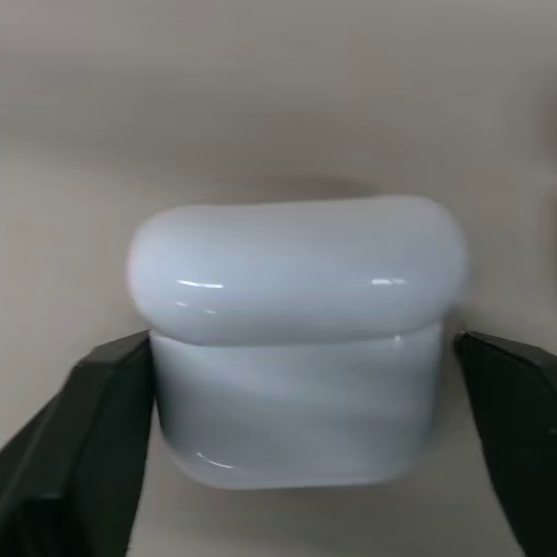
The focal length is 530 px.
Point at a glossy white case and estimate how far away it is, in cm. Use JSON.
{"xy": [295, 313], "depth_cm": 7.6}
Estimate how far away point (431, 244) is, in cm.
7.5
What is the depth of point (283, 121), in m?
0.09
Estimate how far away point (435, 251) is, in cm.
7.4
